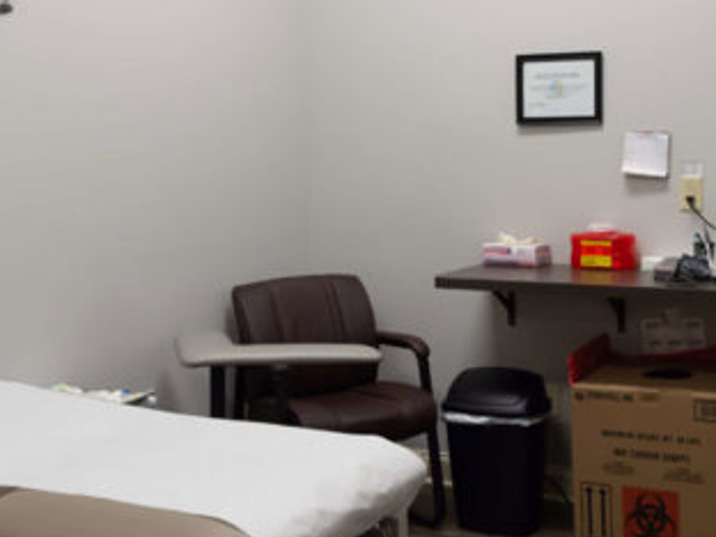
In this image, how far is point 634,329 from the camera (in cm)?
395

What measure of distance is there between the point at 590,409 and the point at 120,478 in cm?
209

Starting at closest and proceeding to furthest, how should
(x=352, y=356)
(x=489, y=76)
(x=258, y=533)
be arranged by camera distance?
(x=258, y=533), (x=352, y=356), (x=489, y=76)

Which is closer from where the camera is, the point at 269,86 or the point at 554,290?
the point at 554,290

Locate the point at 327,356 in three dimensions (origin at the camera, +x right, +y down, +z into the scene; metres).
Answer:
(-0.09, 0.25, 3.33)

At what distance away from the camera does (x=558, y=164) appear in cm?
399

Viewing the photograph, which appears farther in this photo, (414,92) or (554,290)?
(414,92)

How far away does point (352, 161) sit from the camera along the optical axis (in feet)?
14.3

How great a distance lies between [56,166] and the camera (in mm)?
3244

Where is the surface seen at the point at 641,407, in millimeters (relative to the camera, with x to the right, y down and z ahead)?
(832, 408, 3510)

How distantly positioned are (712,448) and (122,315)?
5.76ft

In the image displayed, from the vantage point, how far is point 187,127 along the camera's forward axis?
377 centimetres

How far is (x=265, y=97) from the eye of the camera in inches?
164

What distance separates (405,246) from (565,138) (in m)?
0.70

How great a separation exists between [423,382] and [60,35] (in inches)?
62.5

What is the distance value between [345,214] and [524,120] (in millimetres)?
769

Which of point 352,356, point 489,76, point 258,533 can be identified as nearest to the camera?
point 258,533

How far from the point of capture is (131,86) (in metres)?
3.52

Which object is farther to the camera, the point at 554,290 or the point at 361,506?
the point at 554,290

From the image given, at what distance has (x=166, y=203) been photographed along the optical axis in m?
3.68

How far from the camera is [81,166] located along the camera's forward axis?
131 inches

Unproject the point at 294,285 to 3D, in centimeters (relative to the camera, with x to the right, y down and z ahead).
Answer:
(-21, 6, 399)

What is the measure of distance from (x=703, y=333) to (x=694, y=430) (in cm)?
51
